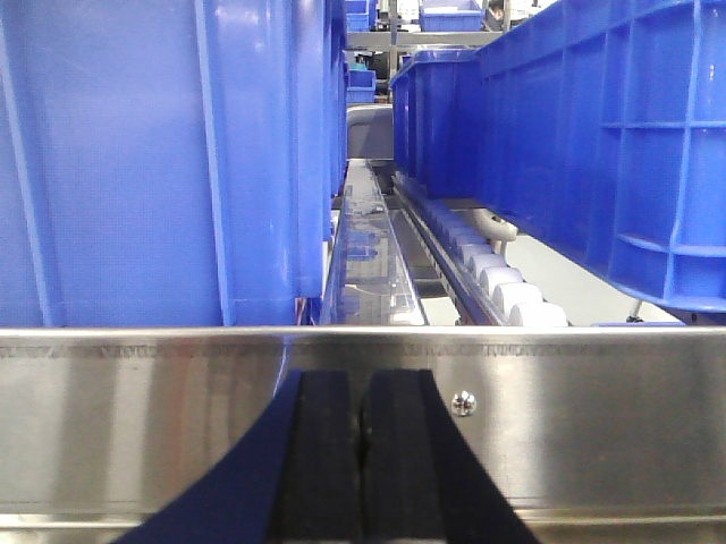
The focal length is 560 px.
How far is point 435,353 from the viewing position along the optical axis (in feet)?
0.67

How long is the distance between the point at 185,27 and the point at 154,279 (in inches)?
3.91

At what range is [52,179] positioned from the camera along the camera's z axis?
0.22 meters

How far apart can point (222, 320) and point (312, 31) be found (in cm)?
12.7

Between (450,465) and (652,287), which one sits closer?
(450,465)

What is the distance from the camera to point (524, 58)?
44.1 cm

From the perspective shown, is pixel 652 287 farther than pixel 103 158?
Yes

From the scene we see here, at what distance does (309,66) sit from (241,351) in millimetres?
122

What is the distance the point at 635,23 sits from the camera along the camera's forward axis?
264 mm

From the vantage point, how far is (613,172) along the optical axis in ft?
0.98

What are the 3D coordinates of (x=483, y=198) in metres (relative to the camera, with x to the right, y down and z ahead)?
(0.141, -0.051, 0.596)

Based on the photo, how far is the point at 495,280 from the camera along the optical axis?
36.1cm

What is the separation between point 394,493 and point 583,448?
0.541 ft

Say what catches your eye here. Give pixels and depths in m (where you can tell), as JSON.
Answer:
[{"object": "clear plastic strip", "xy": [369, 255]}, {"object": "tall blue crate", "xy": [160, 159], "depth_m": 0.218}, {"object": "small screw", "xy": [462, 401], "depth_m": 0.213}]

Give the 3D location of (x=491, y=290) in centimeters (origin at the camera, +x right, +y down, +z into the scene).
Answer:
(8.8, 2.7, 35.1)

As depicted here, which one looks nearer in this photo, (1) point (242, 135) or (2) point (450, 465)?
(2) point (450, 465)

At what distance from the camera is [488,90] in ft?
1.88

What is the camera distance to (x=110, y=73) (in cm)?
20.8
